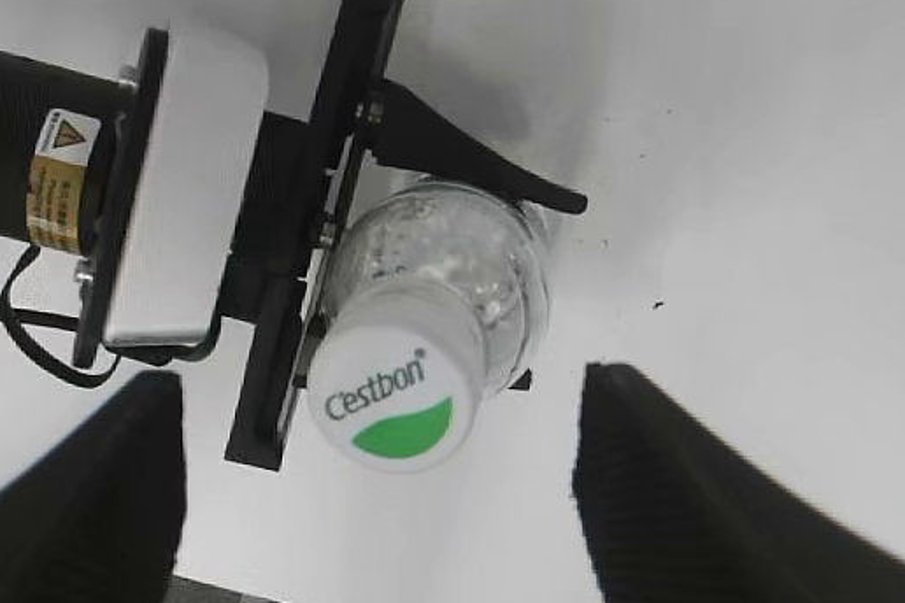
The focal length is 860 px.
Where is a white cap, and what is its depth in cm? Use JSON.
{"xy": [397, 370], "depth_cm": 15.0}
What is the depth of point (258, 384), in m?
0.271
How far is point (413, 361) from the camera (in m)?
0.149
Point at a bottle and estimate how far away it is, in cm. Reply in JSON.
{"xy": [435, 290], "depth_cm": 16.4}
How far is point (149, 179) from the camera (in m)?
0.181
